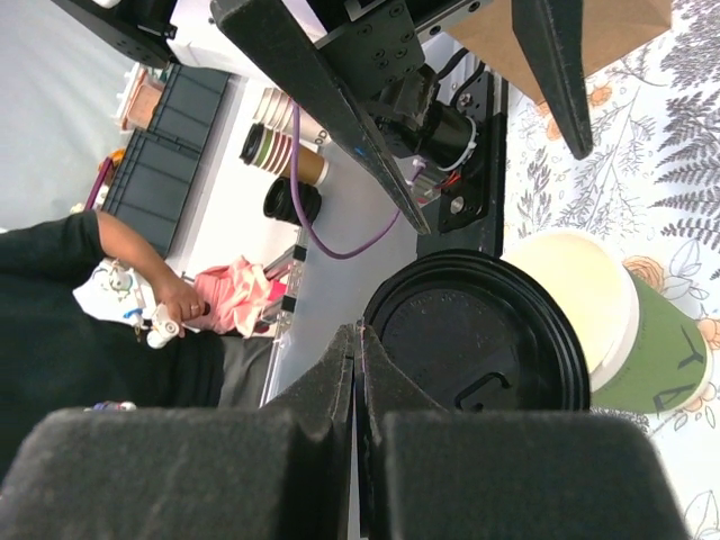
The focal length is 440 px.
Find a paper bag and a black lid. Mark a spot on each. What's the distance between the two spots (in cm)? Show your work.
Paper bag: pixel (615, 25), depth ≈ 33.7 cm
Black lid: pixel (251, 146), depth ≈ 87.2 cm
Gap in the image plane ≈ 41.7 cm
Depth gap = 87.2 − 33.7 = 53.5 cm
Total distance = √(gap in the image plane² + depth gap²) = √(41.7² + 53.5²) = 67.8 cm
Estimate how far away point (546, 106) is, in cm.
42.1
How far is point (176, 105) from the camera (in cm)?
227.2
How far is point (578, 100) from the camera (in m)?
0.17
